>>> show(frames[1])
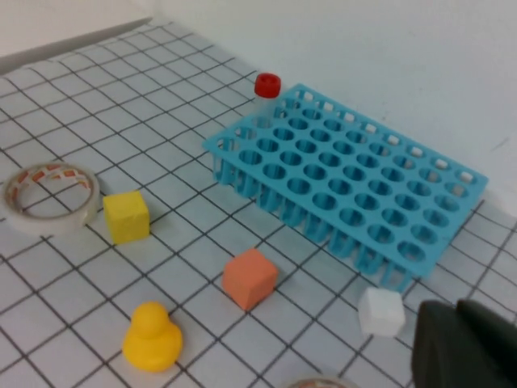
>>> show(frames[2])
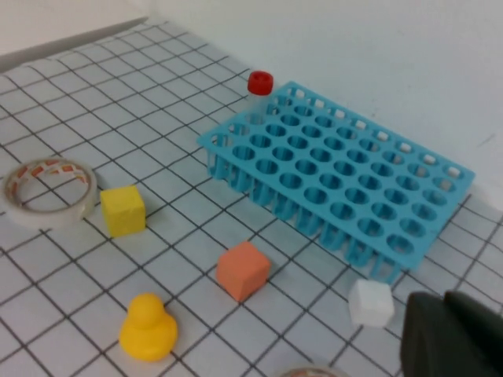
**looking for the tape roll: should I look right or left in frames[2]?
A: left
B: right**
A

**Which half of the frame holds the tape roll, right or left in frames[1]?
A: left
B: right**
A

